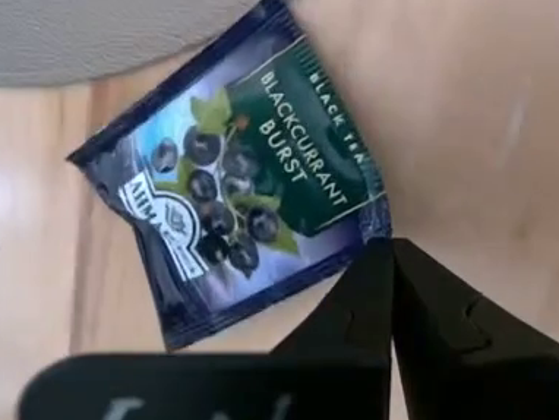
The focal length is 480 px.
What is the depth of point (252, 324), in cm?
13.9
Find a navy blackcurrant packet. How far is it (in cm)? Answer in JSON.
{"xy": [231, 167], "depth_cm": 12.1}
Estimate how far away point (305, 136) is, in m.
0.115
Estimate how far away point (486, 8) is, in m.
0.103
